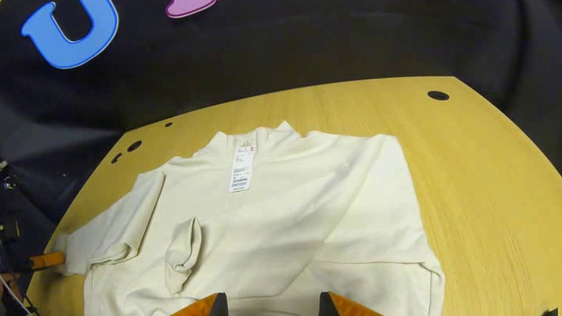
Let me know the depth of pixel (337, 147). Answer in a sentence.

From the lens, pixel (337, 147) is about 42.5 centimetres away.

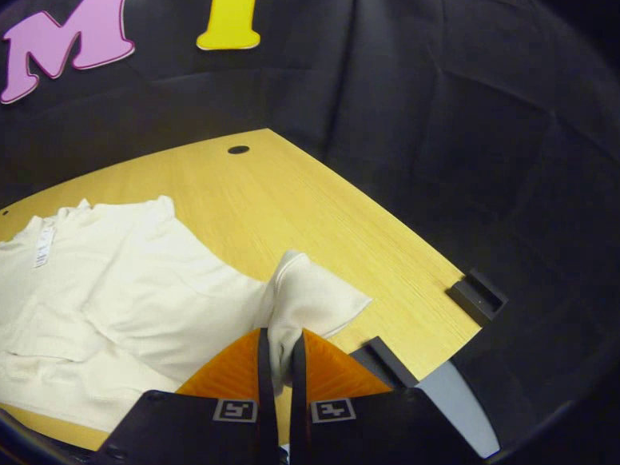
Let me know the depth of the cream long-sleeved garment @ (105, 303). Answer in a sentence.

From the lens, the cream long-sleeved garment @ (105, 303) is about 21.1 centimetres away.

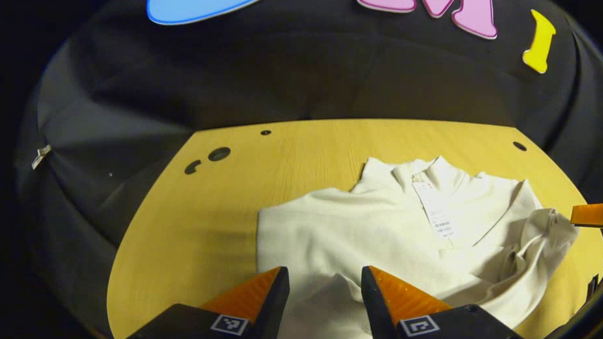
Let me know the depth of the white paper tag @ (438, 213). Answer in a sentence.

From the lens, the white paper tag @ (438, 213) is about 24.8 centimetres away.

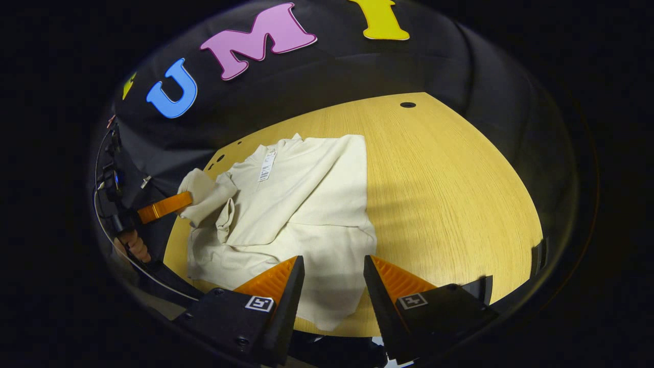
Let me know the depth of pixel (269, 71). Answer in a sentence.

From the lens, pixel (269, 71) is about 41.2 centimetres away.

